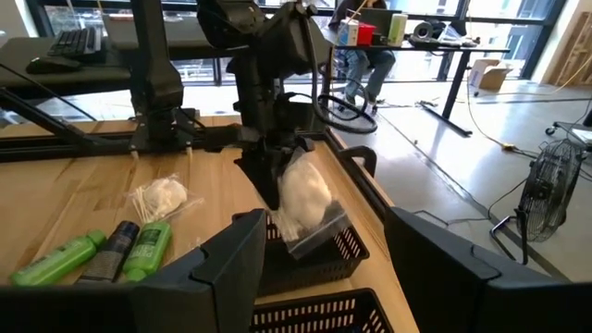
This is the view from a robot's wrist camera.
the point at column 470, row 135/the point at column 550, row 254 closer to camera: The point at column 550, row 254
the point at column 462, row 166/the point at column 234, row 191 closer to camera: The point at column 234, row 191
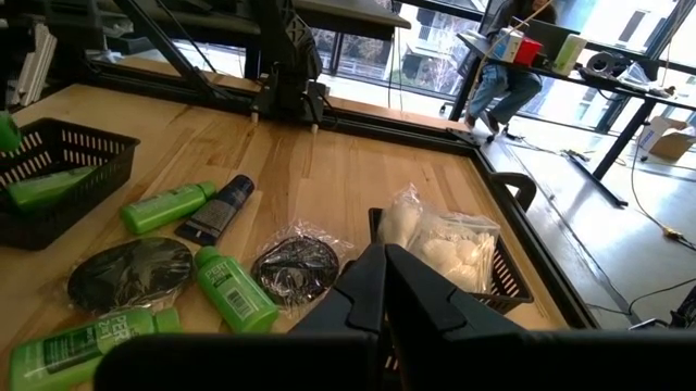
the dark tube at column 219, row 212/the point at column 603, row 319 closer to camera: The dark tube at column 219, row 212
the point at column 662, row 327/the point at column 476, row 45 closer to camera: The point at column 662, row 327
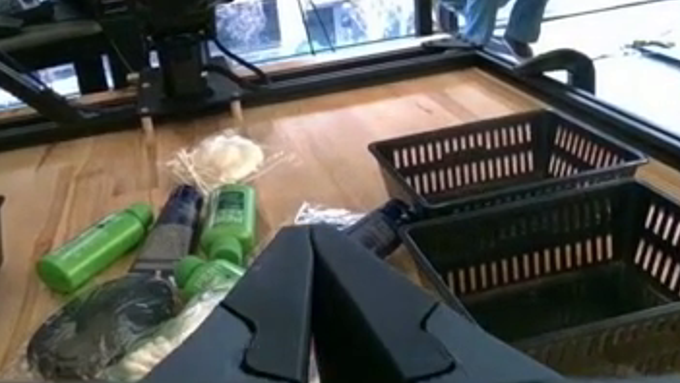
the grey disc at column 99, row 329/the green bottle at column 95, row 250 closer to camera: The grey disc
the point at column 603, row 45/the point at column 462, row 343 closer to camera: The point at column 462, row 343
